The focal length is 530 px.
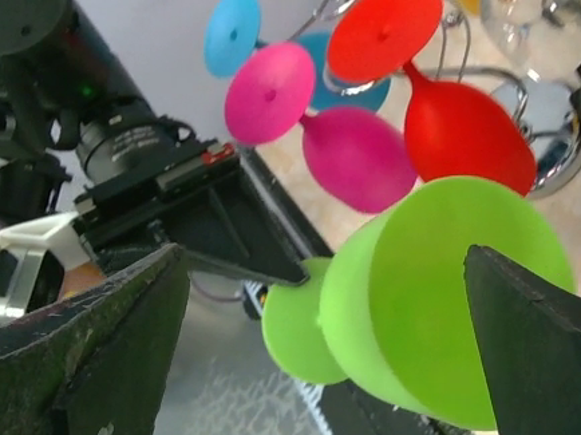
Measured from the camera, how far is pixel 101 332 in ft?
0.319

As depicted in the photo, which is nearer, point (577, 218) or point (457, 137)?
point (457, 137)

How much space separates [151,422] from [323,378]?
7.61 inches

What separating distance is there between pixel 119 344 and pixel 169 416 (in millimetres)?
887

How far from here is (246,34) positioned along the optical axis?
409 millimetres

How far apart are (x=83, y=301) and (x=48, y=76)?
0.225 metres

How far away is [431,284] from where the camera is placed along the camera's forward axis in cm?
16.7

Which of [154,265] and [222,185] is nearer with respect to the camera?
[154,265]

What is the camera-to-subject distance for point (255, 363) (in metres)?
0.799

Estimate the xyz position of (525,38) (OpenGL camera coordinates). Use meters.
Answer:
(0.167, 0.127, -0.350)

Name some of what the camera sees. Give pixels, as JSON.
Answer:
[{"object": "wine glass rack", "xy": [569, 157]}]

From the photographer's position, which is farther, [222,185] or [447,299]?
[222,185]

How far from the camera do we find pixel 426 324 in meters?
0.163

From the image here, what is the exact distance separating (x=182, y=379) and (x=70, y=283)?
2.108ft

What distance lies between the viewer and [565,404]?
0.084 meters

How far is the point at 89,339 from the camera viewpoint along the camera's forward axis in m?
0.093

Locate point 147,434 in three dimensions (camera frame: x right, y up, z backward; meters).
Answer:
(-0.031, -0.048, -0.124)

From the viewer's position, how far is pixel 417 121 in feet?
1.099
